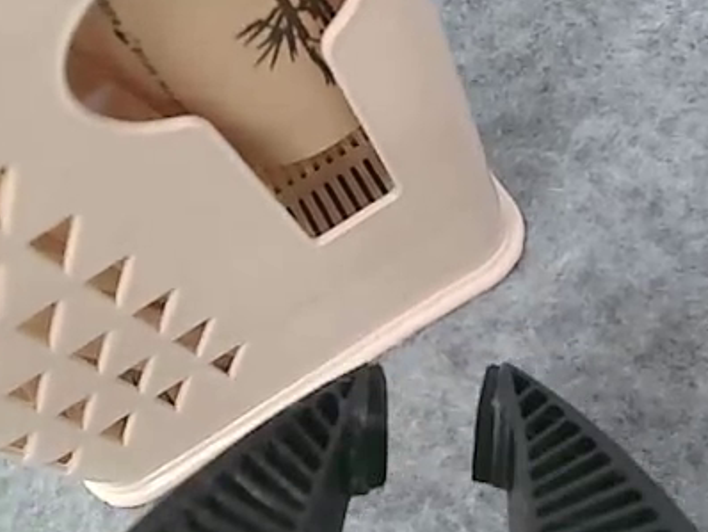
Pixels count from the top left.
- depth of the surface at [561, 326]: 20.6cm
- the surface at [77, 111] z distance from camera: 12.8cm
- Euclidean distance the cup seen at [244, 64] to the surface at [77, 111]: 3.0cm
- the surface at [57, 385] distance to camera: 17.6cm
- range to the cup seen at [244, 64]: 14.3cm
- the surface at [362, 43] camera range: 14.1cm
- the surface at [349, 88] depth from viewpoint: 14.8cm
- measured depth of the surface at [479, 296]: 22.0cm
